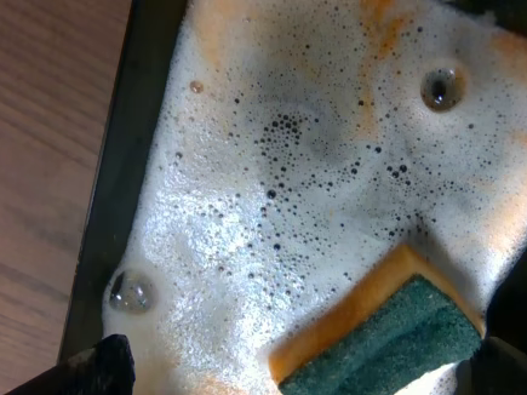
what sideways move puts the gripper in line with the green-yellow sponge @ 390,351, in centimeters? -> right by 4.0 cm
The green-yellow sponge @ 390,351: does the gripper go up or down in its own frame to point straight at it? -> down
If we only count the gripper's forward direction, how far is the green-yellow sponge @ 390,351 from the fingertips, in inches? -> about 2.4 in
